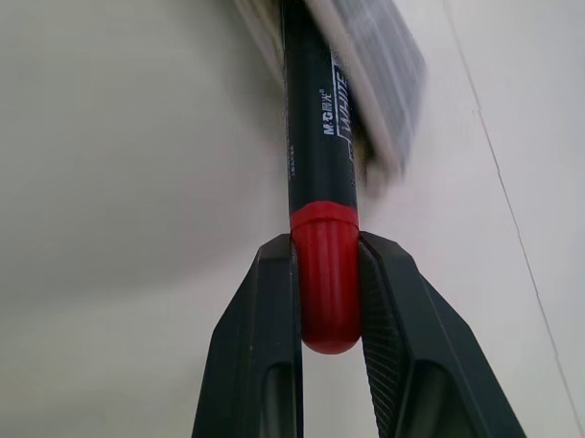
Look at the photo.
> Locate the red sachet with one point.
There isn't a red sachet in this view.
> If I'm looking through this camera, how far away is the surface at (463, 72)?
Around 10.6 inches
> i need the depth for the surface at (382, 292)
Around 2.8 inches
